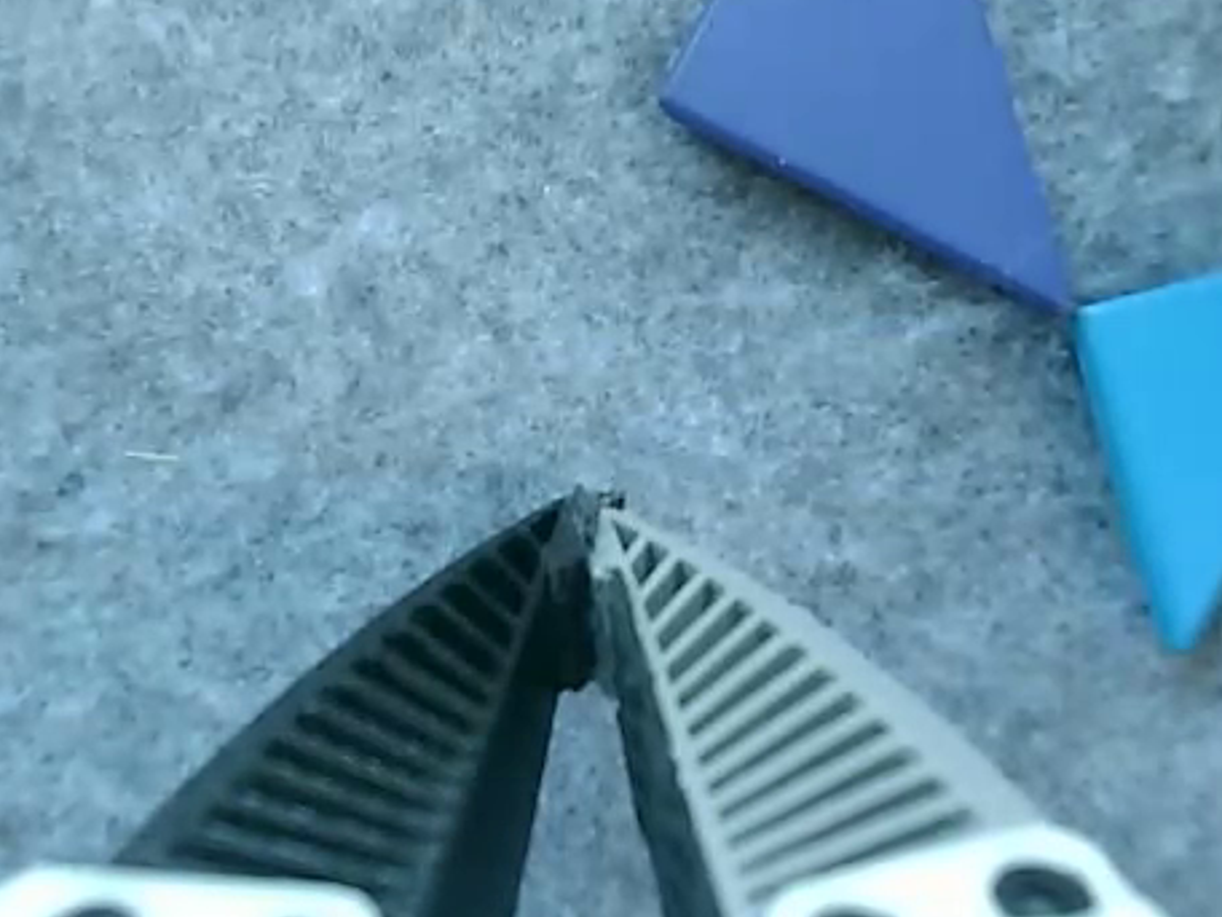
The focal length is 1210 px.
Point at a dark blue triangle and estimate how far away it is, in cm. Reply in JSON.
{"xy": [840, 60], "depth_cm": 12.2}
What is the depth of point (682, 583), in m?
0.11
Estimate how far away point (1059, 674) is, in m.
0.12
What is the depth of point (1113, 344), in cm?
11.6
